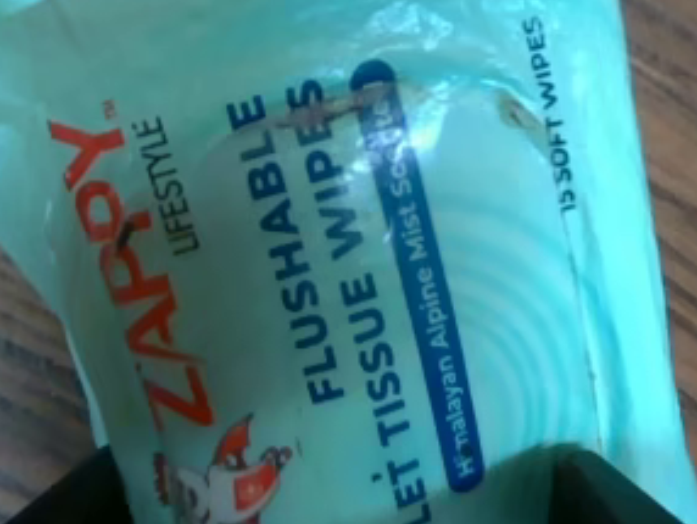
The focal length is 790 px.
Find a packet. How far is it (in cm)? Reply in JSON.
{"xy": [279, 127], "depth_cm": 7.5}
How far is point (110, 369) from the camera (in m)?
0.078
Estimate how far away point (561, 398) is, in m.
0.087
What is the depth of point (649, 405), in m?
0.098
